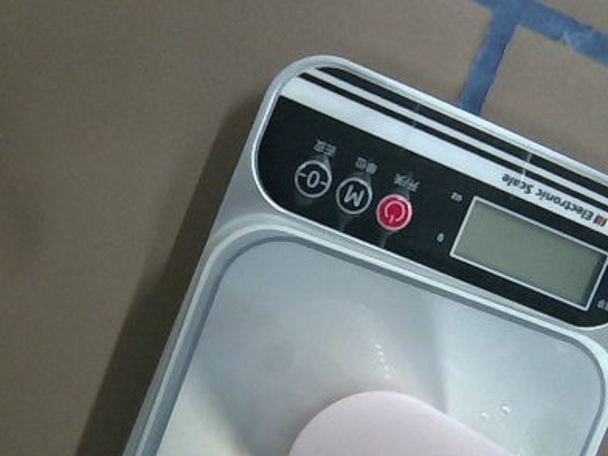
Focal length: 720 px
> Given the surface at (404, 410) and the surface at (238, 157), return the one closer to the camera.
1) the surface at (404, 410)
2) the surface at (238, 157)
1
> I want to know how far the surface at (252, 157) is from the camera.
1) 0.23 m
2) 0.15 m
1
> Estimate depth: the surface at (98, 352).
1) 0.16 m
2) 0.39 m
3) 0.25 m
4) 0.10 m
3
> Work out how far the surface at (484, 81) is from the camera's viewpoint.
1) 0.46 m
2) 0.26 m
2
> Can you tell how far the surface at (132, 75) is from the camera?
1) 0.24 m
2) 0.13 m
1
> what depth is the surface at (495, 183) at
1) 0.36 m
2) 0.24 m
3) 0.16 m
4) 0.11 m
2
